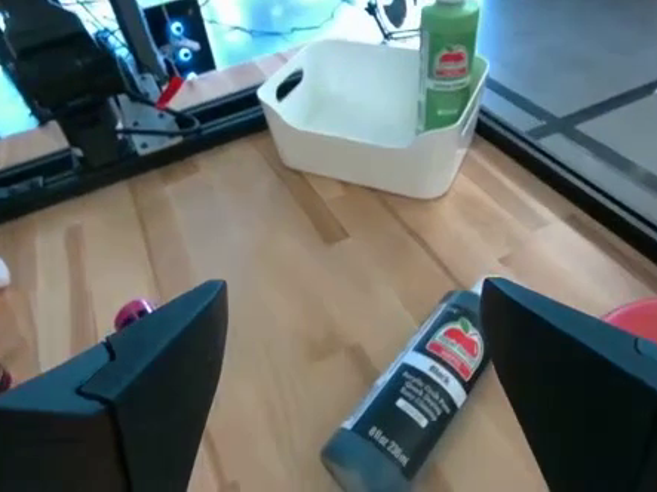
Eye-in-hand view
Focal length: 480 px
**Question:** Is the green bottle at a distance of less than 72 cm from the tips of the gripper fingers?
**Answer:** yes

